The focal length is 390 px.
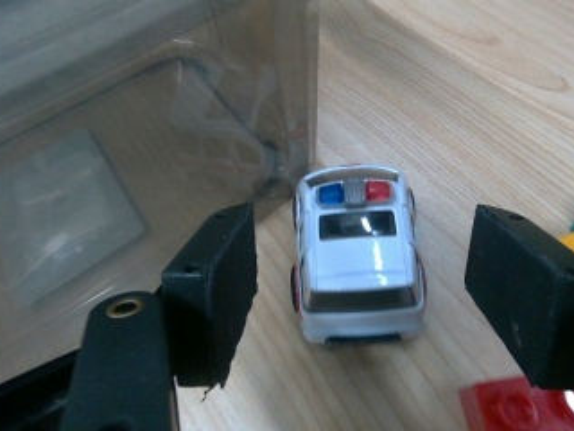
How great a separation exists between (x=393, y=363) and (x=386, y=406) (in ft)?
0.043

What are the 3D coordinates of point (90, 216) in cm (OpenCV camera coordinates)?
(-8.0, 0.0, 16.7)

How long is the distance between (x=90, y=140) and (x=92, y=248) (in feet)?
0.187

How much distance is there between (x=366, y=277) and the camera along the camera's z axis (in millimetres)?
88

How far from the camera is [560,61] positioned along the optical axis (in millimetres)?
174

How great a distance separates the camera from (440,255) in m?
0.138

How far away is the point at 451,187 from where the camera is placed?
5.93 inches

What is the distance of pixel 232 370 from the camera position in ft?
0.429

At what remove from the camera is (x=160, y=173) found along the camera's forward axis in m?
0.174

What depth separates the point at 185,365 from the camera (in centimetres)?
7.1

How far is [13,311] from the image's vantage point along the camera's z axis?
154 millimetres

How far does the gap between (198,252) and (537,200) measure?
133 millimetres

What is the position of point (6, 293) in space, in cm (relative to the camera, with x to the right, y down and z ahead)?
(-10.6, 3.0, 15.7)

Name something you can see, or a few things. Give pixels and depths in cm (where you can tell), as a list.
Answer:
- small white toy police car (357, 250): 9.1 cm
- clear brown plastic container (122, 135)

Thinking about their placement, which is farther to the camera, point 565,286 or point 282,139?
point 282,139

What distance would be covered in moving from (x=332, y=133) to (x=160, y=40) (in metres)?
0.115

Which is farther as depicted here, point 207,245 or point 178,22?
point 178,22

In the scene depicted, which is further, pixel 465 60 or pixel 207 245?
pixel 465 60
